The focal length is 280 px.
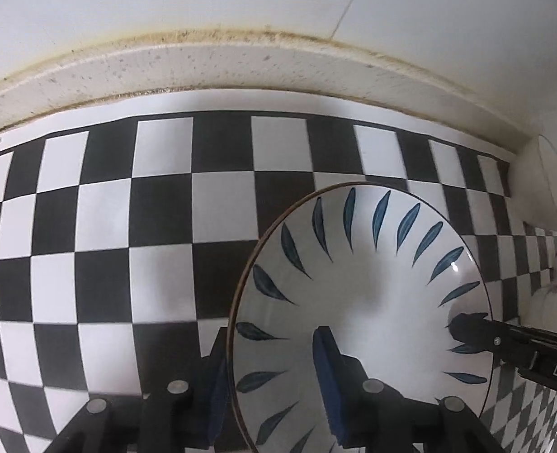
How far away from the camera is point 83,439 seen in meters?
0.04

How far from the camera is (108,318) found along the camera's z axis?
0.509 feet

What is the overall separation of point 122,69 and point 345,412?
263 mm

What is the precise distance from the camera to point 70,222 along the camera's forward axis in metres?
0.16

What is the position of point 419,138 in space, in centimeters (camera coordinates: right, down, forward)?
(14.3, -9.4, 25.0)

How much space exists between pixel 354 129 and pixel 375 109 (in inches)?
1.63

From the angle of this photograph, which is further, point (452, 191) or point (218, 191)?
point (452, 191)

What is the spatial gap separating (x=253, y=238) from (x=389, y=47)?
0.21 meters

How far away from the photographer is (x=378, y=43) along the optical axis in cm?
19.5

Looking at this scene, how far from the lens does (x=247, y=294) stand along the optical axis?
0.12 meters

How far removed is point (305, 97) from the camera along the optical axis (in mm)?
227

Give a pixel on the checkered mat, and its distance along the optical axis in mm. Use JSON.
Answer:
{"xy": [90, 234], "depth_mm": 162}

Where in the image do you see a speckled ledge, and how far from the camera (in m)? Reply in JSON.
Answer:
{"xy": [226, 71], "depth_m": 0.204}

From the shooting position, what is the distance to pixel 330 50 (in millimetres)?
202

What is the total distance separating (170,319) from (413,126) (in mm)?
282

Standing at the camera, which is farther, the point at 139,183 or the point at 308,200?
the point at 139,183

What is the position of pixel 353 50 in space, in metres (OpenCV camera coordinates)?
(0.066, -0.158, 0.203)

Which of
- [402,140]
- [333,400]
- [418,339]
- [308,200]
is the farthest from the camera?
[402,140]

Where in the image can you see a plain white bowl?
[551, 189]

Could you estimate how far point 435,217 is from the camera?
167 millimetres
